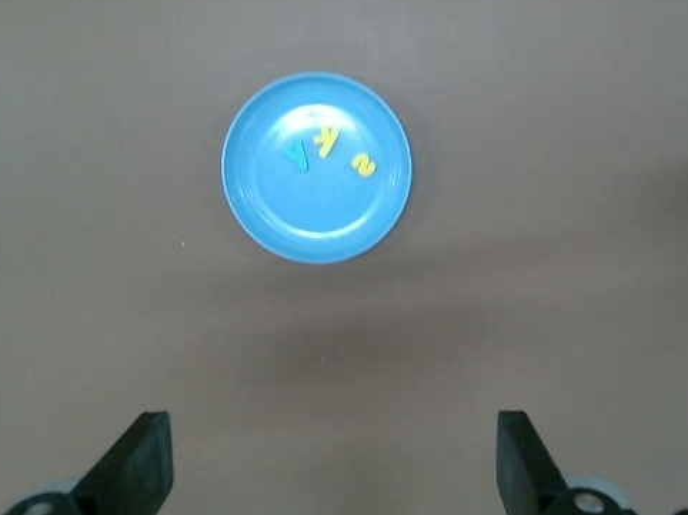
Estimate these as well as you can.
my fingertips and the blue plate near x=317, y=154: how far apart? (in inches)
Approximately 18 inches
